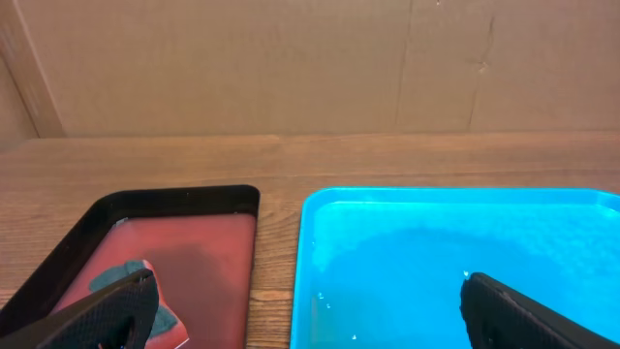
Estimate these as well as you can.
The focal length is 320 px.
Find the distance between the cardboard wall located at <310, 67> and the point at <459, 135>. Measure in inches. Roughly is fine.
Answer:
I'd say 12 inches.
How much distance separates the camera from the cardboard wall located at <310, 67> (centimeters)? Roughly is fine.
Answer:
That's 56 centimeters.
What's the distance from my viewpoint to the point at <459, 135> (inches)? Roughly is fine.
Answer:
About 24 inches from the camera.
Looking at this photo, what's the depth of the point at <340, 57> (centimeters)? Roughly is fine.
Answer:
I'd estimate 56 centimeters.
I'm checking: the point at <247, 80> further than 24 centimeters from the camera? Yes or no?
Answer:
yes
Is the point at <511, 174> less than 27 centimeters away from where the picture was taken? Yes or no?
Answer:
no
